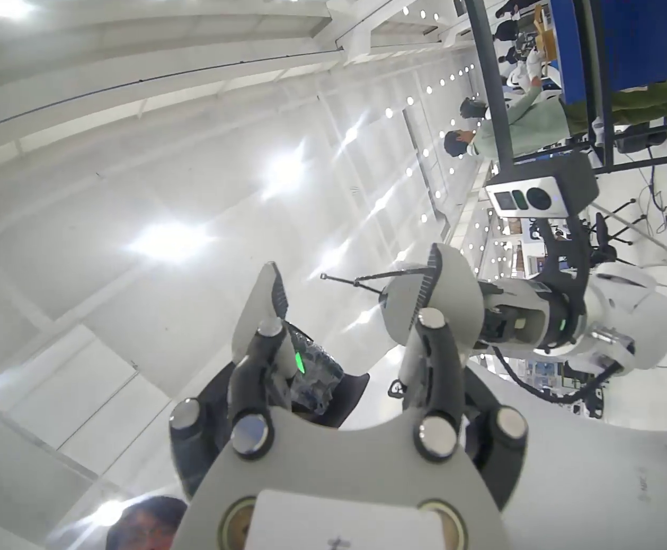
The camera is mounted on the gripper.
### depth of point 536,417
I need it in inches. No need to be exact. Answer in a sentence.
Measured from the camera, point 536,417 is 13 inches away.

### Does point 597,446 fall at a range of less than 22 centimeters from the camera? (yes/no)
No.

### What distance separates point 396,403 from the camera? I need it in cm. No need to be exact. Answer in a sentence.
Looking through the camera, point 396,403 is about 37 centimeters away.

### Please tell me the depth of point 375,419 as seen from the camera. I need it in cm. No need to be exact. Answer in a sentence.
Measured from the camera, point 375,419 is 38 centimeters away.

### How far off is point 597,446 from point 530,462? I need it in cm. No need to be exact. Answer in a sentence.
Point 530,462 and point 597,446 sit about 10 centimeters from each other.

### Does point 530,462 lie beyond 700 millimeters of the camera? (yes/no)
No.

